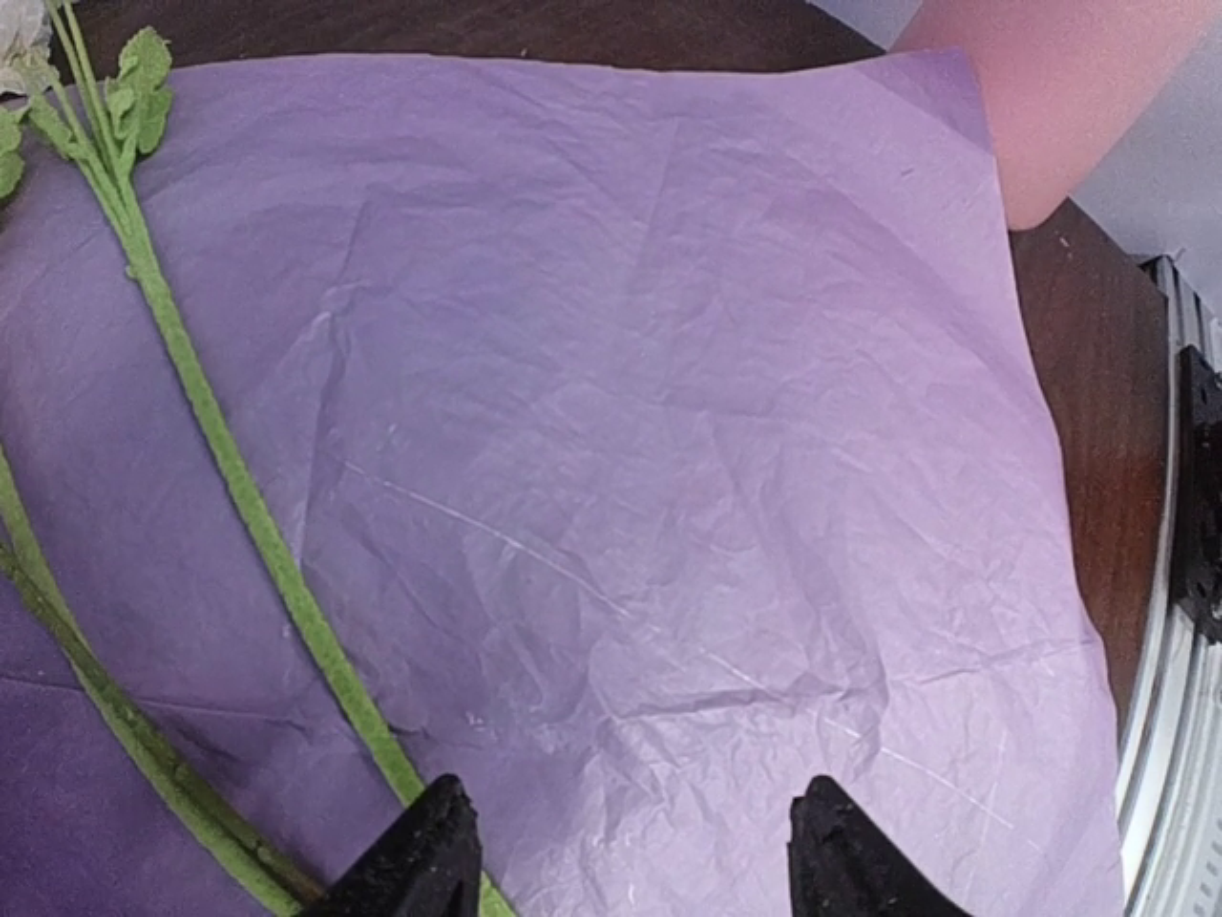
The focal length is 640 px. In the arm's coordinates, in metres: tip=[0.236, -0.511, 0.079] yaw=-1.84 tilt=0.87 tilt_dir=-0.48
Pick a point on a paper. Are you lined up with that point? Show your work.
Paper: pixel (625, 381)
Going straight down, the gripper lands at: (576, 789)
Error right in the image: about 0.011 m
Error up in the image: about 0.116 m
Image right, in the arm's axes = (cos(yaw), sin(yaw)) = (cos(-1.84), sin(-1.84)) = (-0.266, -0.964)
Image up, in the arm's axes = (-sin(yaw), cos(yaw)) = (0.964, -0.266)
Move = error right * image right + error up * image up = 0.011 * (-0.266, -0.964) + 0.116 * (0.964, -0.266) = (0.109, -0.041) m
New position = tip + move = (0.236, -0.511) + (0.109, -0.041) = (0.345, -0.552) m
Distance to move = sqrt(0.109^2 + (-0.041)^2) = 0.116 m
Lined up (within 0.02 m)? 0.116 >= 0.02, so no
